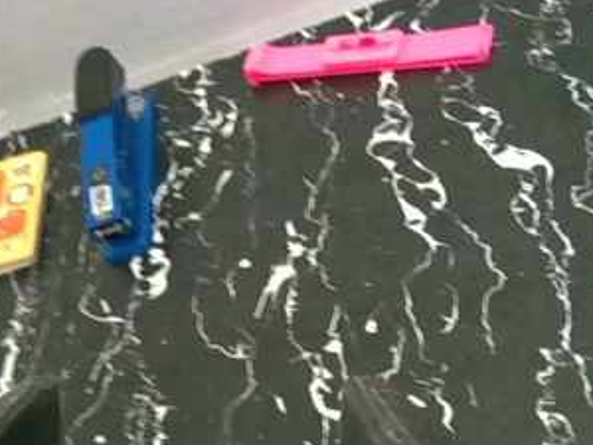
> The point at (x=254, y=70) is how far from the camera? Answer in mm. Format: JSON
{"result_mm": 531}
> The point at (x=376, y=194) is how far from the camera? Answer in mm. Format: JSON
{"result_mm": 442}
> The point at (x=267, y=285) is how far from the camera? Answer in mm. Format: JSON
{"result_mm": 427}
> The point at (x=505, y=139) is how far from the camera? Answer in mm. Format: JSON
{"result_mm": 437}
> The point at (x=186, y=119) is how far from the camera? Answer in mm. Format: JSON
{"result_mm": 544}
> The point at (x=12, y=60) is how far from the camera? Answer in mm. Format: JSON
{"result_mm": 594}
